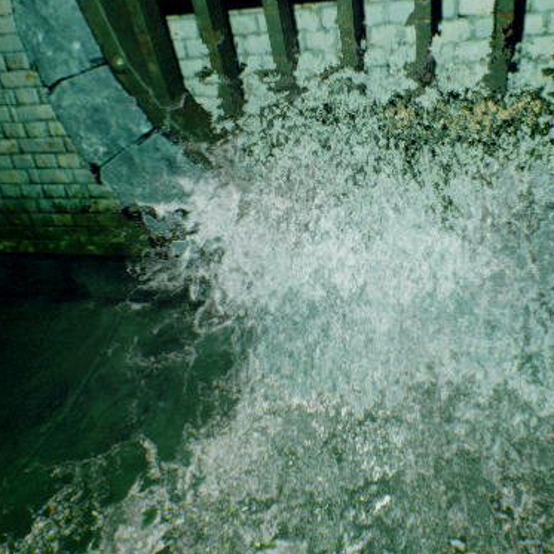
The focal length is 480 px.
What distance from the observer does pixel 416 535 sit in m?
1.79

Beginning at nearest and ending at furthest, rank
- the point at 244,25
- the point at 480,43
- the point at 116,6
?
the point at 480,43, the point at 116,6, the point at 244,25

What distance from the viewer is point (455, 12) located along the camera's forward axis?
6.12 feet

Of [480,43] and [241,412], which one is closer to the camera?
[480,43]

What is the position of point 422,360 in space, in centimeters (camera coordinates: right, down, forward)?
(71, 40, 229)

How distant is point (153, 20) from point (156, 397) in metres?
1.78

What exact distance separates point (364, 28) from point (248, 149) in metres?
0.80

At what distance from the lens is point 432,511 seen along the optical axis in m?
1.84

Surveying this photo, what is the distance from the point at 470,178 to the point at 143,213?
1658 millimetres

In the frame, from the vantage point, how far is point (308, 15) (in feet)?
6.84

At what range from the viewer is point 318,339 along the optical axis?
2.51 m

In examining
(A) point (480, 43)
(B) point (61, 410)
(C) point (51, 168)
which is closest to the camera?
(A) point (480, 43)

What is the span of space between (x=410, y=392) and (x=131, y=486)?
4.11 ft

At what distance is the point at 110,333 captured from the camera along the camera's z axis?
9.57ft

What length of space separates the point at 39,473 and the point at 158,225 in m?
1.20

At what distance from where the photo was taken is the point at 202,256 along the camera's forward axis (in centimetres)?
254

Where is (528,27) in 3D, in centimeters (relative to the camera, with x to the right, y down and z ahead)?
(107, -107, 179)

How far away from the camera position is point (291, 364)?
248 centimetres

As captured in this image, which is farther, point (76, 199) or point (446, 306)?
point (76, 199)

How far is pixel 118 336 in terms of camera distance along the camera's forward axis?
2889mm

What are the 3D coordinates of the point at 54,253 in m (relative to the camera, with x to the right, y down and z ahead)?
(-1.39, -0.18, 3.28)

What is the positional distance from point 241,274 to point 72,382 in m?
1.07

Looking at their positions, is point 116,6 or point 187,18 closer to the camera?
point 116,6
